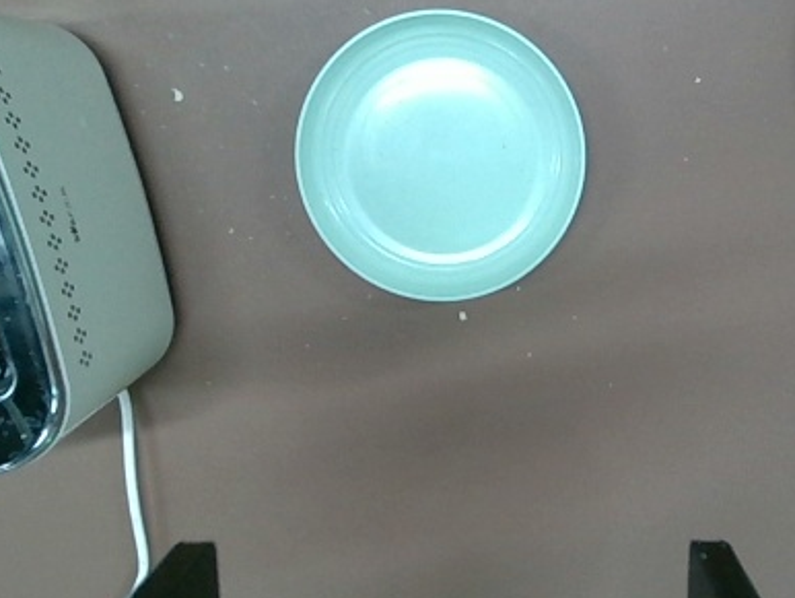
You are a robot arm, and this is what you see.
<question>to point at the blue plate near (x=439, y=145) how must the gripper move in left right and up down</question>
<answer>left 0.039m, then up 0.105m</answer>
<question>Please estimate the fingertips' distance from the toaster.</question>
<answer>approx. 0.333m</answer>
<question>How far to go forward till I'm level with the blue plate near (x=439, y=145)?</question>
<answer>approx. 0.410m</answer>
